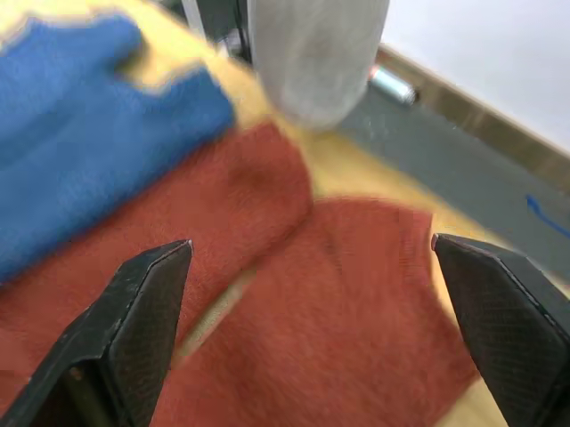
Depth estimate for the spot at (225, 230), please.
Roughly 153 mm
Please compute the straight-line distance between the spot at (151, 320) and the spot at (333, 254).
Roughly 89 mm
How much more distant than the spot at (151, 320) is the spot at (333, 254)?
Roughly 75 mm
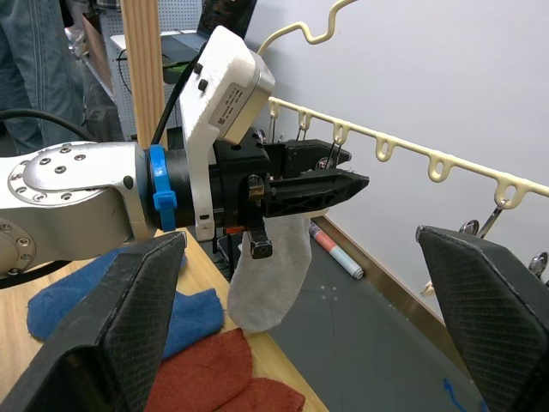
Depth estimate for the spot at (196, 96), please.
Roughly 165 mm
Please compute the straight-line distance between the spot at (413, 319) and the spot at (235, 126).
Roughly 1155 mm
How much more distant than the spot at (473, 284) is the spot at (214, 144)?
Roughly 109 mm
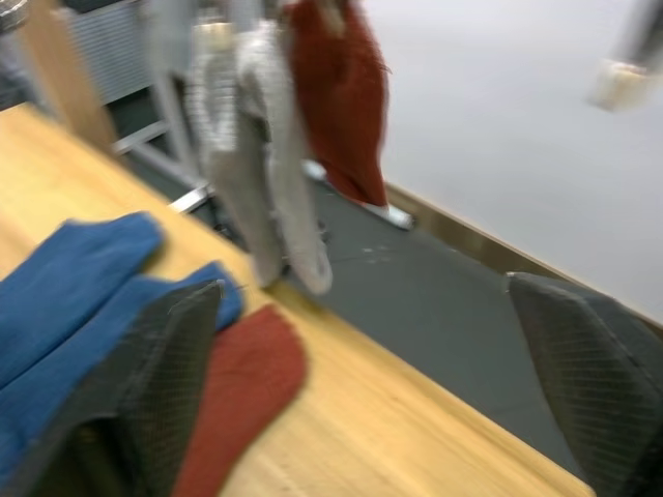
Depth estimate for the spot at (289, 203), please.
Roughly 220 mm
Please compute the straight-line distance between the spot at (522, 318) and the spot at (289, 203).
Roughly 147 mm
